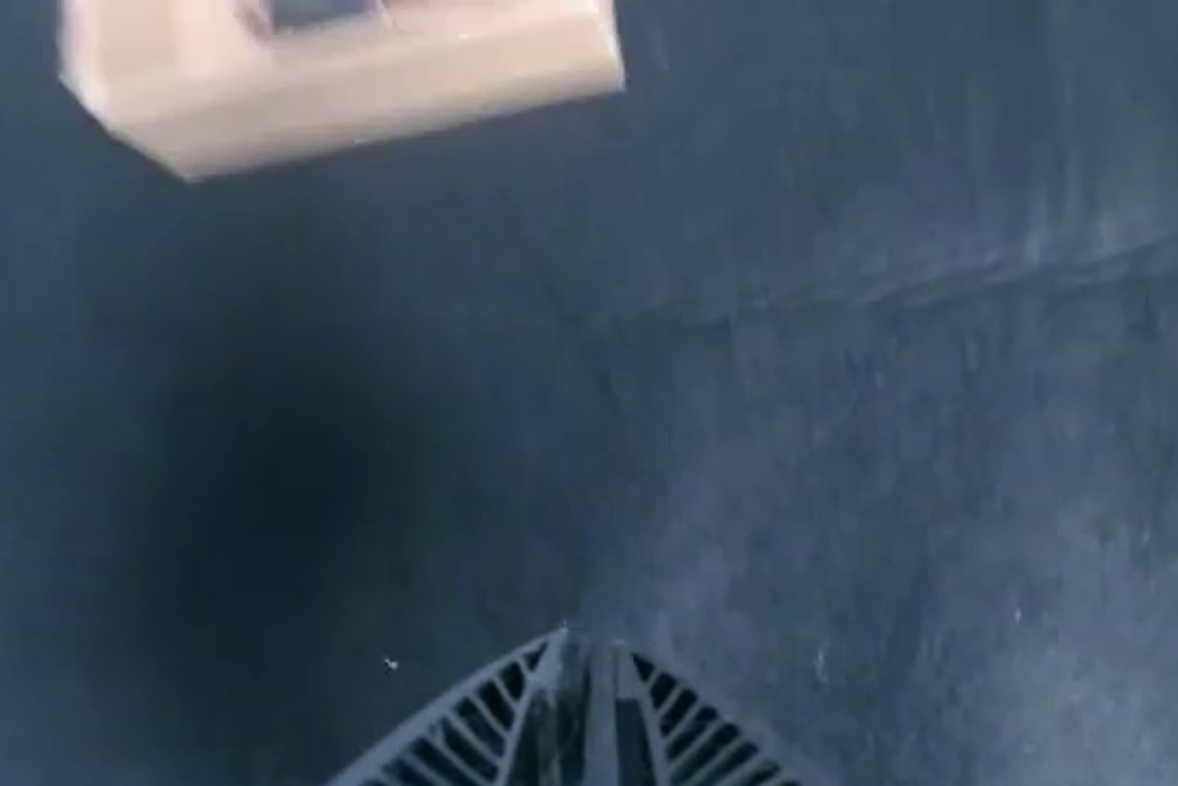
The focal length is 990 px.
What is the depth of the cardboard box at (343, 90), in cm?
28.9
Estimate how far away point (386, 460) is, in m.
0.314
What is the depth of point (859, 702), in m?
0.282
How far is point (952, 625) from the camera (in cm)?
27.9
